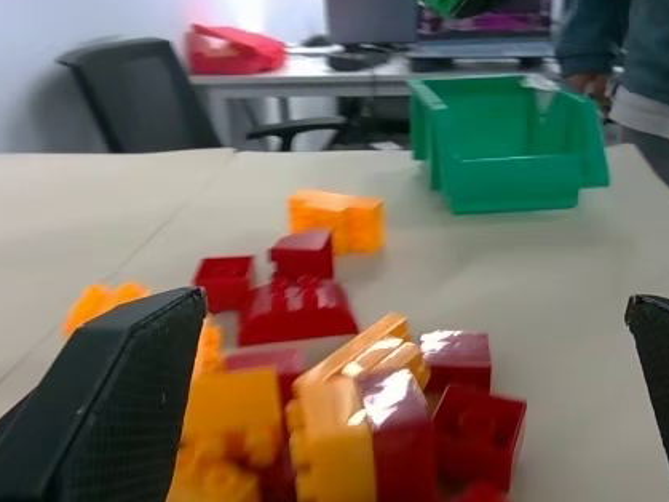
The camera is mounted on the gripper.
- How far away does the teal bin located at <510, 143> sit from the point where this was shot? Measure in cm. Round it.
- 68 cm.
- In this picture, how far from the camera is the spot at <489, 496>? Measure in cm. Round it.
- 20 cm.
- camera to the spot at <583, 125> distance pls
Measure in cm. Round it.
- 53 cm.
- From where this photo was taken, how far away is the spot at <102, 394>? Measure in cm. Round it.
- 7 cm.
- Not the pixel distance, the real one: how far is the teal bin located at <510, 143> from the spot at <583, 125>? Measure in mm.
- 150 mm.
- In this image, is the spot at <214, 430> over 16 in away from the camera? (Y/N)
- N.
